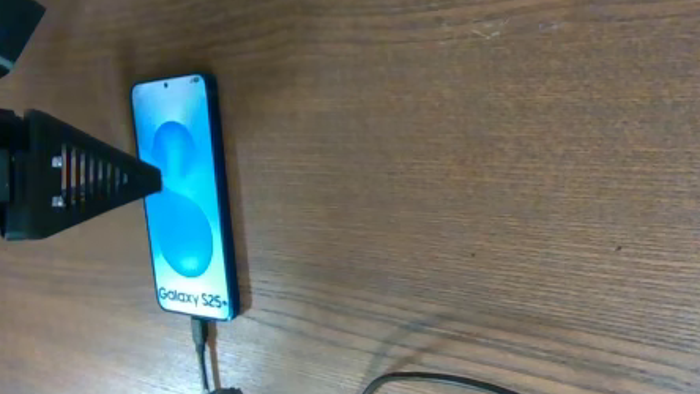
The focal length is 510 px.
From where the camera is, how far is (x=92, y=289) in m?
0.429

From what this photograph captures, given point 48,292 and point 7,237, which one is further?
point 48,292

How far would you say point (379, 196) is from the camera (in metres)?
0.277

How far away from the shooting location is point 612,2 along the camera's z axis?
208 mm

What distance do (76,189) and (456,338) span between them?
0.726 ft

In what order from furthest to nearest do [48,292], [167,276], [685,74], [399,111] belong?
[48,292]
[167,276]
[399,111]
[685,74]

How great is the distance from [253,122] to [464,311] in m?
0.167

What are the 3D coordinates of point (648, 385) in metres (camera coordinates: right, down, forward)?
(0.134, 0.084, 0.215)

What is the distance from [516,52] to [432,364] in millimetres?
164

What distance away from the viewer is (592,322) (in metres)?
0.225

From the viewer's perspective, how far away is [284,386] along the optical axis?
12.97 inches

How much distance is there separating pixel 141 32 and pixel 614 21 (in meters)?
0.294

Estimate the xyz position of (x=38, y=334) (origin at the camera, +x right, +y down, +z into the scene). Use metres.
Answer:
(-0.289, 0.129, 0.484)

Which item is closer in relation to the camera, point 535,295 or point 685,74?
point 685,74

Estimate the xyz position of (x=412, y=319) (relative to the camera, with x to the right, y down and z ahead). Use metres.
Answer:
(0.034, 0.067, 0.274)

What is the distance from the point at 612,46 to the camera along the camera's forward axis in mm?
210

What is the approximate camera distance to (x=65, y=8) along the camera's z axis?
40.1 centimetres

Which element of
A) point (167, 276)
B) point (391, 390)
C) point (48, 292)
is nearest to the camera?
point (391, 390)

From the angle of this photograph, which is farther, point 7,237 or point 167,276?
point 167,276

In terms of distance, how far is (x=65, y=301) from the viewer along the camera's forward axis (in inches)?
17.82

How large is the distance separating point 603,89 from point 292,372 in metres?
0.242

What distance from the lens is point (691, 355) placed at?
204 mm

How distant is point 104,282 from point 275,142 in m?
0.212
